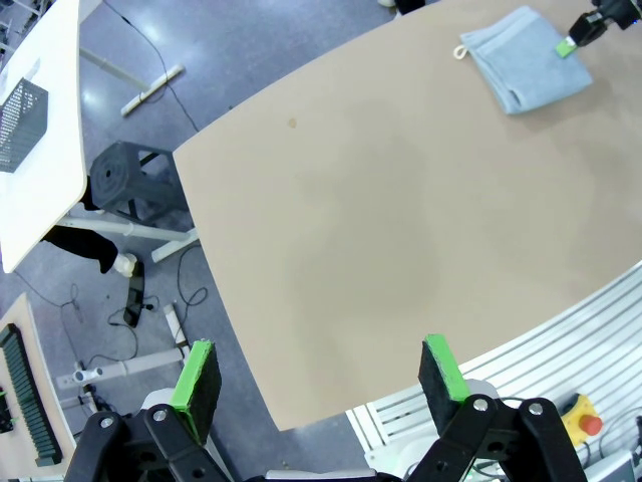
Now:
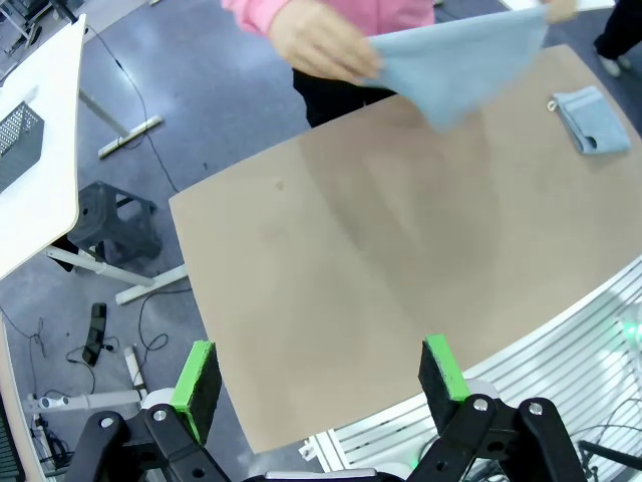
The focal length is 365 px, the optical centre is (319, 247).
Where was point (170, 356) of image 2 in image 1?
[210, 311]
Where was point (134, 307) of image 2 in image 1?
[172, 263]
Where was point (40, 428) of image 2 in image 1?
[88, 394]
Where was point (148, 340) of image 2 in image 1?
[188, 296]
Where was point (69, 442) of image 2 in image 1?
[117, 405]
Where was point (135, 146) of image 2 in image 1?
[158, 98]
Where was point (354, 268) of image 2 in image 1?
[384, 215]
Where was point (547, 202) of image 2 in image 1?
[611, 131]
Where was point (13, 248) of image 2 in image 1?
[30, 225]
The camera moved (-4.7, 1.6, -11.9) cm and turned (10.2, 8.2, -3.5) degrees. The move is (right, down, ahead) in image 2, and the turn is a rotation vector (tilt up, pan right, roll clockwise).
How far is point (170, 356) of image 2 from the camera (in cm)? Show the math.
In image 1: (210, 311)
Lens distortion: too large to triangulate
Depth by eye ≈ 163.1 cm
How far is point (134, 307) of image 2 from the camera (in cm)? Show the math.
In image 1: (172, 263)
Lens distortion: too large to triangulate
Depth by eye ≈ 172.4 cm
